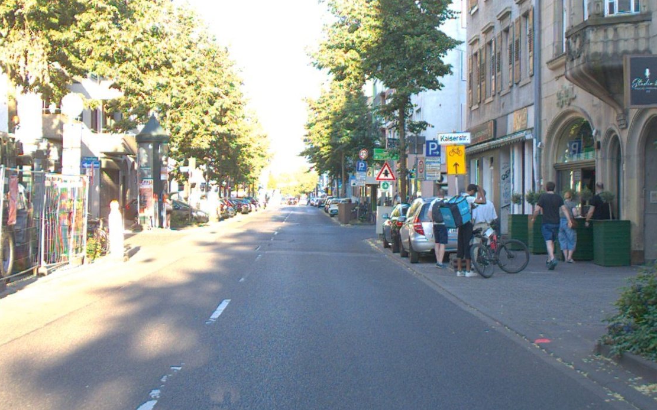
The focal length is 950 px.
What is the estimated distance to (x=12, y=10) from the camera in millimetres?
22485

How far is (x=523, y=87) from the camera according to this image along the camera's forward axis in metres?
31.0

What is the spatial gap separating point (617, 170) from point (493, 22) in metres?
13.5

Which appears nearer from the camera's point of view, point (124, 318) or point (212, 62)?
point (124, 318)

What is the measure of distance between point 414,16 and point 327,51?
10.6 feet

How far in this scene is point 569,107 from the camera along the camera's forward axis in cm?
2589

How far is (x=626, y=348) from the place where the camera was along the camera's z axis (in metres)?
8.85

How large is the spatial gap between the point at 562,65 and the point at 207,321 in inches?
675

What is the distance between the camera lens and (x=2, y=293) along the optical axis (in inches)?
621

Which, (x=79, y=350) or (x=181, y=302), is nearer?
(x=79, y=350)

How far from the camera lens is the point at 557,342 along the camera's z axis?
33.8 feet

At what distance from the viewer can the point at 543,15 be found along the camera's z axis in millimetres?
28507

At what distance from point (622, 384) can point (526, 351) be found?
1813 millimetres

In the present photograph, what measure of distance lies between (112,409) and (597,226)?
16995mm

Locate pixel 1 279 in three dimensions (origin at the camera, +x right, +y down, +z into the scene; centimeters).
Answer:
(-551, 119, 1602)

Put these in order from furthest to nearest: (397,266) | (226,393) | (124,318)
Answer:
1. (397,266)
2. (124,318)
3. (226,393)

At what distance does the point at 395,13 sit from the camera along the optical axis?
109 ft

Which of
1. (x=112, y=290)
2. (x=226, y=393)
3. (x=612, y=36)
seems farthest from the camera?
(x=612, y=36)

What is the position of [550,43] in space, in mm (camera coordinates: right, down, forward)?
(6451, -4494, 27830)

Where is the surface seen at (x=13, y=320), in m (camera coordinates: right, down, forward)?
(-4.11, 1.44, 12.43)

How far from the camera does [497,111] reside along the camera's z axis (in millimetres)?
34841

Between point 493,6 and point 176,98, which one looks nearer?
point 493,6

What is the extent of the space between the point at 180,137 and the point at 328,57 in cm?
2047
